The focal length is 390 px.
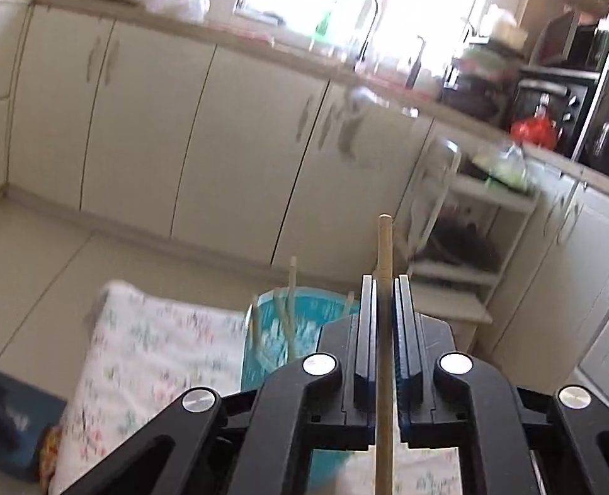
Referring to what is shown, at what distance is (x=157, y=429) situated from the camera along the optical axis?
2.52 inches

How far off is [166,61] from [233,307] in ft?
2.636

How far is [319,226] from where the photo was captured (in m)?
1.339

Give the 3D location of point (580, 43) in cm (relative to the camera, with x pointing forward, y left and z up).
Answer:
(112.3, -111.5, 82.1)

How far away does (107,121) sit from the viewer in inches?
44.32

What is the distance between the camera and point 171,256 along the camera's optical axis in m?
1.372

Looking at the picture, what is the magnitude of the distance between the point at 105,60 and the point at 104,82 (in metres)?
0.072

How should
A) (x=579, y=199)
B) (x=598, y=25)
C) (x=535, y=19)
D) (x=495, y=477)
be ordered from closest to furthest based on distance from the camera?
(x=495, y=477) → (x=579, y=199) → (x=598, y=25) → (x=535, y=19)

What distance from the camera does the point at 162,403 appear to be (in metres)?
0.359

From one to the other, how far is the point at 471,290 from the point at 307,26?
130.8 cm

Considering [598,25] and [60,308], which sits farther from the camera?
[598,25]

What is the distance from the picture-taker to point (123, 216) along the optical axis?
1.288m

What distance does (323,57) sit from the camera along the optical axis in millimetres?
1548

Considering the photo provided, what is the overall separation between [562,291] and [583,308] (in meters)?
0.103

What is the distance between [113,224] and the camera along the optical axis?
4.262ft

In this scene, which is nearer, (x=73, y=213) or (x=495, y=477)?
(x=495, y=477)

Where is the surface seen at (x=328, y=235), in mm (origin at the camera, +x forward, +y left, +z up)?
(1356, -83, 43)

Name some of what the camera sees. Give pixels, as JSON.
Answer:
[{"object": "wooden chopstick", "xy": [381, 409]}, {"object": "teal cut-out basket", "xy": [276, 336]}]
